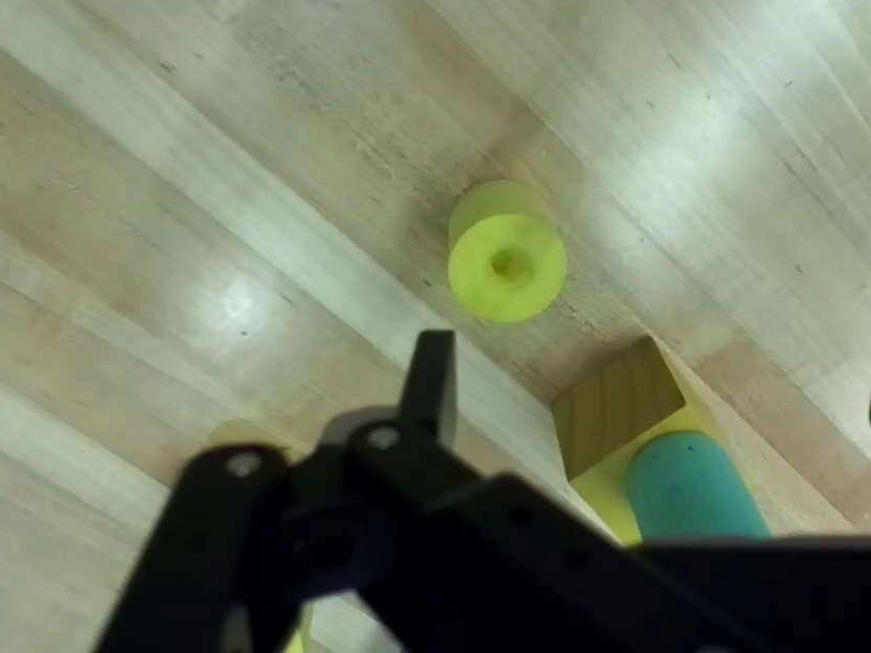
viewer distance to the thick yellow disc at (506,244): 237mm
required jaw opening for the thick yellow disc at (506,244): 35mm
distance from camera to the teal cylinder at (691,500): 232mm
the yellow block at (631,406) camera range: 272mm
